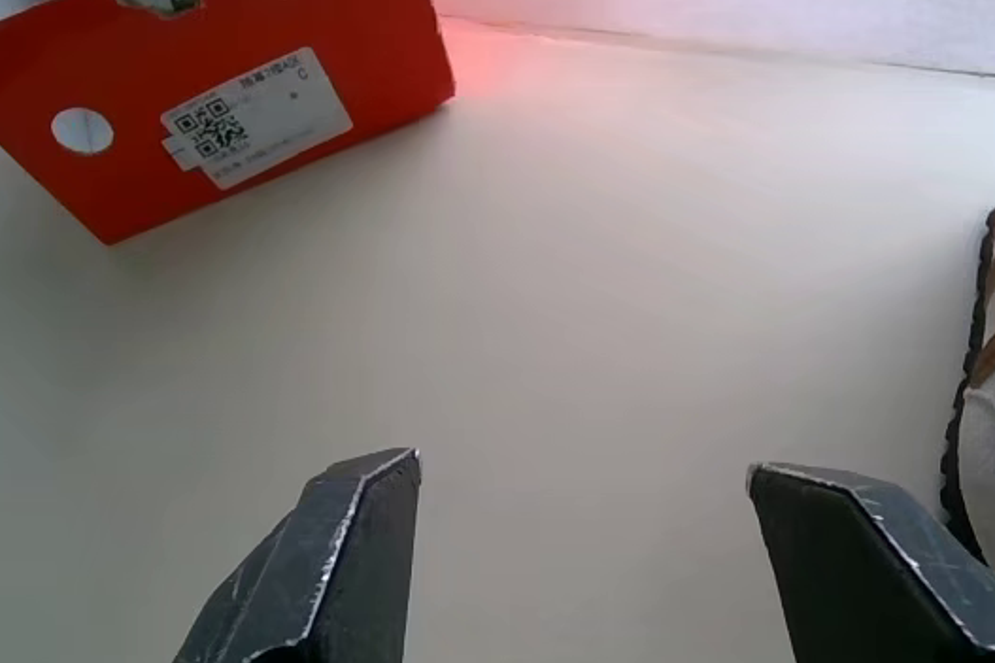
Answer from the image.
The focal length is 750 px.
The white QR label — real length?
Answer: About 6.2 cm.
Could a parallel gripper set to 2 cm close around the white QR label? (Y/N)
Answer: N.
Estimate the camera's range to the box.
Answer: About 24.7 cm.
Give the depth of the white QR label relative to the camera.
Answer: About 26.3 cm.
